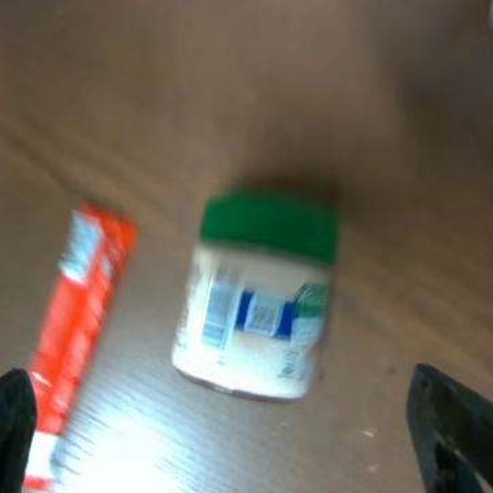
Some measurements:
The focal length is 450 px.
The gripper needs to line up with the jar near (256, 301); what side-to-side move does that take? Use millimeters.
Right by 17 mm

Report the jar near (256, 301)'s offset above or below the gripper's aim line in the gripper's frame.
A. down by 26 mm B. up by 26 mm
A.

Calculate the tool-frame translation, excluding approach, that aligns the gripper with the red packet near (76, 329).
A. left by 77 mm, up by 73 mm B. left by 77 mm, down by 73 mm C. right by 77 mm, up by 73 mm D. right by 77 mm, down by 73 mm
B.

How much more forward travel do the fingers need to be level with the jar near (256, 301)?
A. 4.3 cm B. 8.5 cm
B.

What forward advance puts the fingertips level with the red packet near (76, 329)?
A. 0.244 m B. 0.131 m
B.

